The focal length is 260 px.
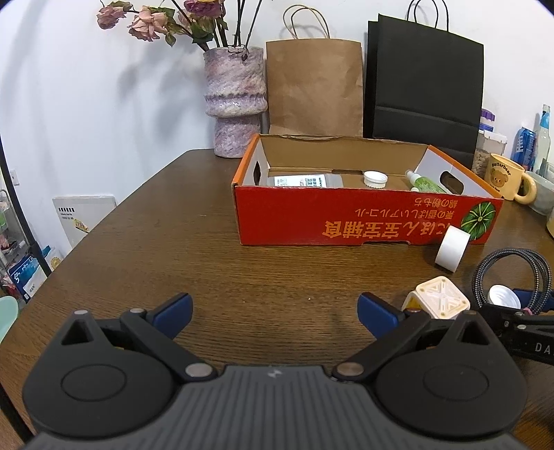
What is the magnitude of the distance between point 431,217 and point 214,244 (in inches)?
9.33

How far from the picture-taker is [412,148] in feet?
1.34

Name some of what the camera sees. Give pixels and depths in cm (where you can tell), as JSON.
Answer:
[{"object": "box", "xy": [346, 221], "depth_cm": 24.7}, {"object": "cable", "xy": [533, 267]}, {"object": "plug", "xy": [439, 301], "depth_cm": 15.7}, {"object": "flower vase", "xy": [235, 100], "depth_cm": 44.5}]

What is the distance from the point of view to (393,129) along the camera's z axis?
17.35 inches

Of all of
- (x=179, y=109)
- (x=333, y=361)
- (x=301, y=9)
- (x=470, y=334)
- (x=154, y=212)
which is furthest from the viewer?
(x=179, y=109)

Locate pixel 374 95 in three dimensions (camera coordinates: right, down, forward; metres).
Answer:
(0.190, -0.263, 0.426)

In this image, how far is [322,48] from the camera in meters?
0.42

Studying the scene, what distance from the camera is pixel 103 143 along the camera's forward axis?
653mm

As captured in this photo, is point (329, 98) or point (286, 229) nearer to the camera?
point (286, 229)

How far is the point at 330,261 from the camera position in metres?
0.25

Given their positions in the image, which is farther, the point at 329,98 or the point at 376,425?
the point at 329,98

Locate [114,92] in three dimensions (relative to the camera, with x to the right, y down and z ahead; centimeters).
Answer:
(-46.5, -40.0, 56.0)

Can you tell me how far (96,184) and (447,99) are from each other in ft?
3.42

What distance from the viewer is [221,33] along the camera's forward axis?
1.233 ft

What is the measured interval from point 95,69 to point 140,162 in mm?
349

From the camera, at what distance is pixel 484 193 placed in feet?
0.84

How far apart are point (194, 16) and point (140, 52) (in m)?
0.25

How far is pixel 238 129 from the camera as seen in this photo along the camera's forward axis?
493 mm
